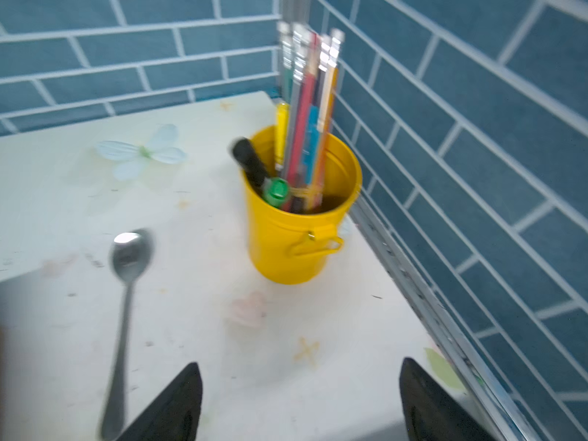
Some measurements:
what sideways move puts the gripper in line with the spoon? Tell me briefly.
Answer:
Just about 16.6 cm to the left.
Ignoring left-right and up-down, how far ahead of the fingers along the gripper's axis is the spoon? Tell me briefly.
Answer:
About 16.1 cm.
